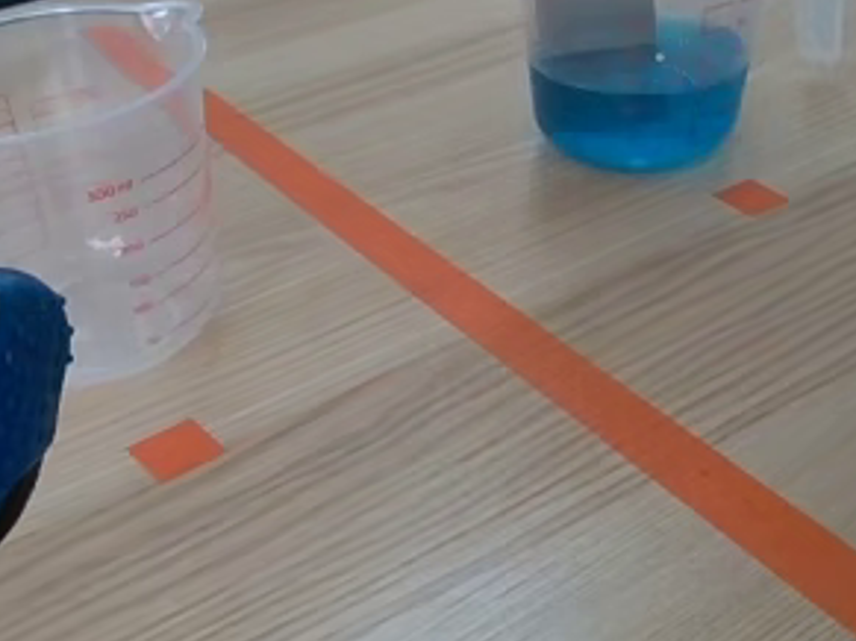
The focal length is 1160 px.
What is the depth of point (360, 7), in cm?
58.2
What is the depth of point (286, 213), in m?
0.413
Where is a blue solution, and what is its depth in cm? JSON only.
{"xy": [642, 107], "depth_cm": 39.7}
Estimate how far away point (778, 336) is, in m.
0.336
